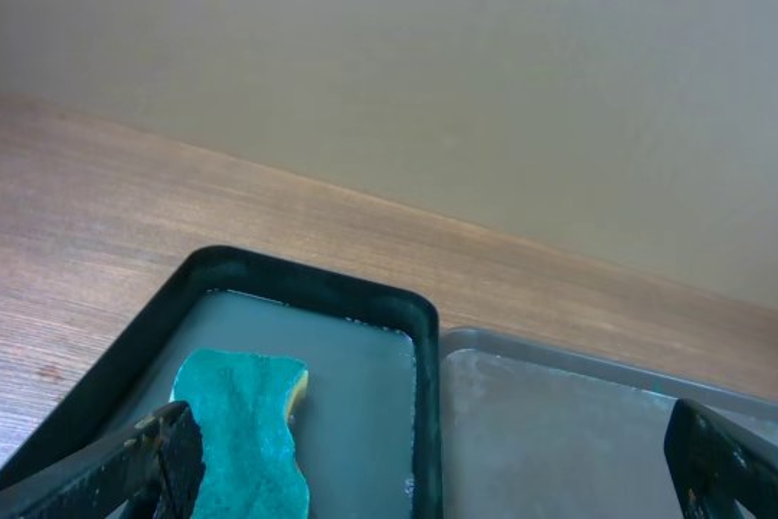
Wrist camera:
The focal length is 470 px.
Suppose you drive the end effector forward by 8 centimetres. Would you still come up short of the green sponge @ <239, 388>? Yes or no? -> Yes.
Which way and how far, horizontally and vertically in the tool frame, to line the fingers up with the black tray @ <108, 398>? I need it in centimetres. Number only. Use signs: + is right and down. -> [-17.3, 10.3]
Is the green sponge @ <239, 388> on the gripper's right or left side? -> left
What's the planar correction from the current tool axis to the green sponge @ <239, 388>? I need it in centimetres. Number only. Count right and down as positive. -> [-10.8, 10.6]
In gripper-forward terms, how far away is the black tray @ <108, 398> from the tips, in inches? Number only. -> 4.7
